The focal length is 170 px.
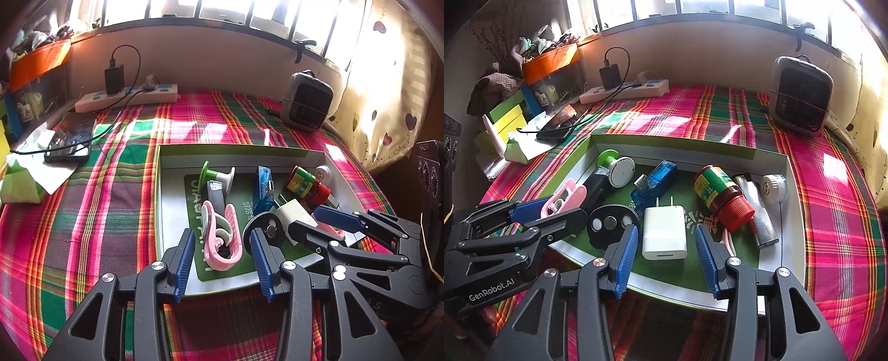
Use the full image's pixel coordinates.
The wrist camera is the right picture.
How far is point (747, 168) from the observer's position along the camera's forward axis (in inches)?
6.74

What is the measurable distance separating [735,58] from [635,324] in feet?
1.751

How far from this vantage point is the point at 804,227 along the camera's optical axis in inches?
5.07

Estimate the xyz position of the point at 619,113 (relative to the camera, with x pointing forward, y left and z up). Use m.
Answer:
(0.323, 0.094, 0.151)

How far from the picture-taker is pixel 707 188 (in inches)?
5.49

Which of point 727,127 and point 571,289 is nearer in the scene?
point 571,289

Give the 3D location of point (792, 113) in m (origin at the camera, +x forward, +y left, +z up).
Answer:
(0.215, -0.219, 0.125)

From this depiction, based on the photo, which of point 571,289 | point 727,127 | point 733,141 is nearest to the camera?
point 571,289

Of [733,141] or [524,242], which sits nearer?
[524,242]

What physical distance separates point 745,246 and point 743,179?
68 mm

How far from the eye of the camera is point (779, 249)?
0.119 metres

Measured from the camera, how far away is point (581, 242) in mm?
146

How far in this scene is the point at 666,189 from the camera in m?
0.172

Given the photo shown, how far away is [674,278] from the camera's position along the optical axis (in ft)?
0.392

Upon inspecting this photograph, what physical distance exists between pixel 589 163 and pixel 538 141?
16.9 centimetres

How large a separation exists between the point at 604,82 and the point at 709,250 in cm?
47.7

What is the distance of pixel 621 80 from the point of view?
0.409 meters
